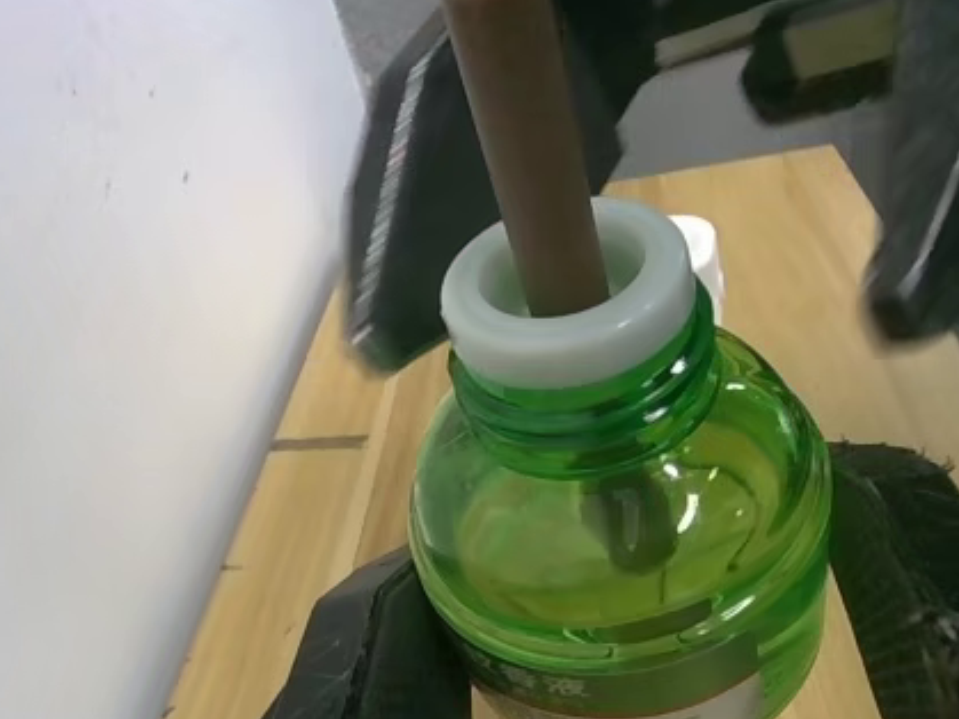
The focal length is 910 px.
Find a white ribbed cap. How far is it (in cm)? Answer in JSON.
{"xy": [504, 344], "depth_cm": 7.0}
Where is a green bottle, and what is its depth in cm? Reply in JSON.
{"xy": [621, 498], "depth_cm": 7.7}
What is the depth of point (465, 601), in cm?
8.2
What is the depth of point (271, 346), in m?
0.457
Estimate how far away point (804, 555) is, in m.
0.082
